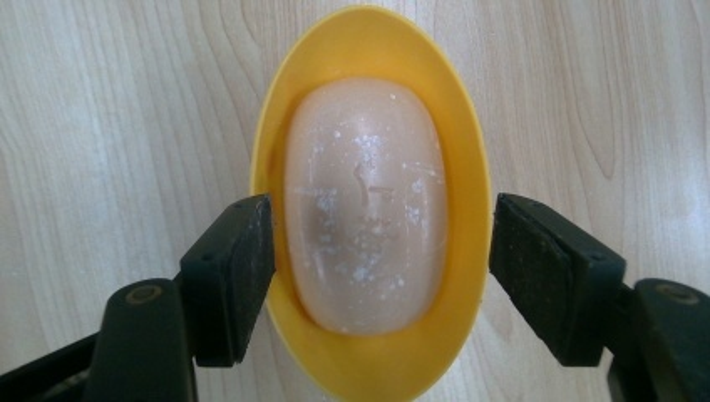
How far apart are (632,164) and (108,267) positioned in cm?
25.2

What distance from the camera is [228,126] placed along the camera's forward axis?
0.167 metres

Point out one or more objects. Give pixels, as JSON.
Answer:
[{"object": "oval yellow plastic dish", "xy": [374, 201]}]

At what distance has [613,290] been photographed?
64 millimetres

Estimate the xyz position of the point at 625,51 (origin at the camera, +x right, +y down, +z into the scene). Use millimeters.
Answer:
(130, -72, 173)

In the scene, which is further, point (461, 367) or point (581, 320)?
point (461, 367)

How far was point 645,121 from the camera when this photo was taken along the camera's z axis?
174mm

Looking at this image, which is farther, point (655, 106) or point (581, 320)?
point (655, 106)

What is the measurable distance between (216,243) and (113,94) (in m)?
0.138

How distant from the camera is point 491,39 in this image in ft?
0.557

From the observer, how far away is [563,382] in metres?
0.178

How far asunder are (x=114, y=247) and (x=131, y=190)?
0.090 ft

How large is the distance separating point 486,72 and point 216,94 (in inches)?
4.94

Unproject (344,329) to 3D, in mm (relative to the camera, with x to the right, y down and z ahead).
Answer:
(-3, 38, 108)

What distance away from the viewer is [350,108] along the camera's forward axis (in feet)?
0.350

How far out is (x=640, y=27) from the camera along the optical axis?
17.3cm

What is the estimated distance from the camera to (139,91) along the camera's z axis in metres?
0.165
